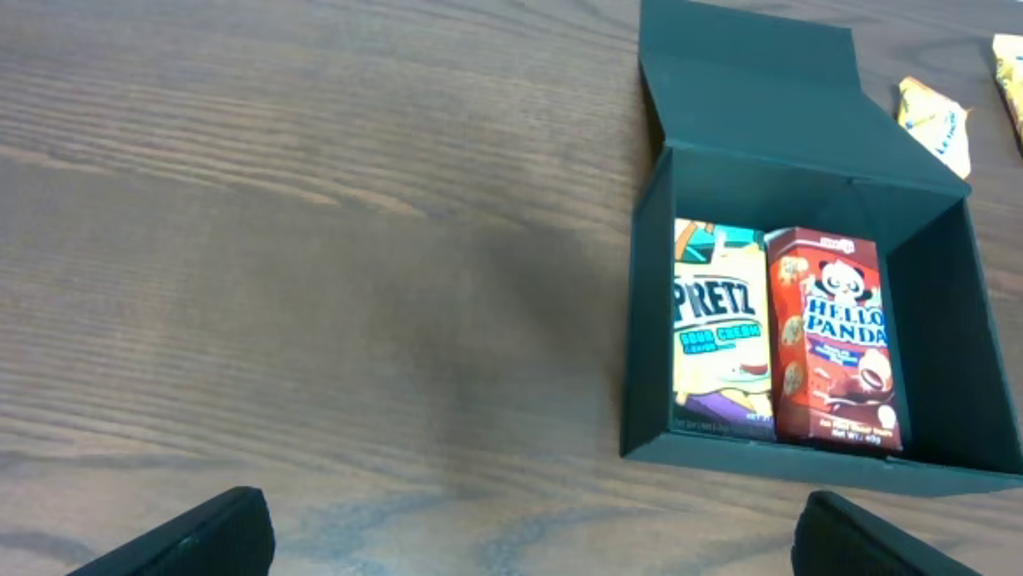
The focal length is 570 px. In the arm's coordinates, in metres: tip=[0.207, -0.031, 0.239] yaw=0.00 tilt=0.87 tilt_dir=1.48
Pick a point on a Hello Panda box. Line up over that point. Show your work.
Hello Panda box: at (835, 395)
Where the gripper would land: (475, 553)
Gap right in the image ≈ 0.202 m
Gap up in the image ≈ 0.087 m
Image right, in the arm's axes = (cos(yaw), sin(yaw)) = (cos(0.00), sin(0.00)) = (1.000, 0.000)
Image up, in the arm's axes = (-sin(yaw), cos(yaw)) = (0.000, 1.000)
Move = gap right · image right + gap up · image up = 0.202 · (1.000, 0.000) + 0.087 · (0.000, 1.000) = (0.202, 0.087) m
Target = tip + move = (0.207, -0.031) + (0.202, 0.087) = (0.409, 0.056) m
Length of the move = √(0.202² + 0.087²) = 0.220 m
Lined up before moving (within 0.02 m)? 0.220 ≥ 0.02, so no
